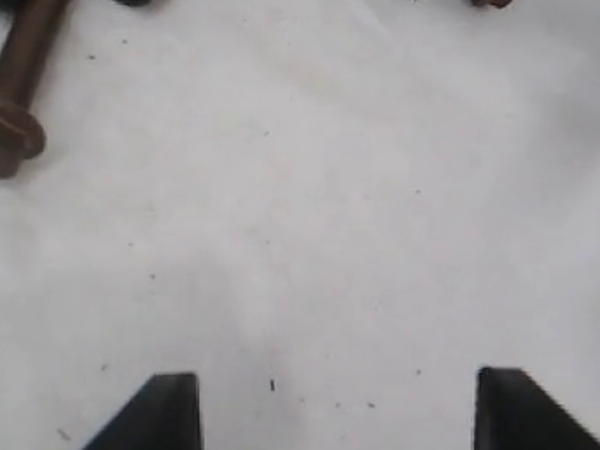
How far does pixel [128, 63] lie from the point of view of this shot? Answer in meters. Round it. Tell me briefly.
The distance between the lens and pixel [128, 63] is 0.21m.

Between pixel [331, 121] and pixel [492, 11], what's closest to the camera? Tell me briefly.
Of pixel [492, 11] and pixel [331, 121], the one nearer the lens is pixel [331, 121].

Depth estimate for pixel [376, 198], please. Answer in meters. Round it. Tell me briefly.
From the lens, pixel [376, 198] is about 0.23m away.

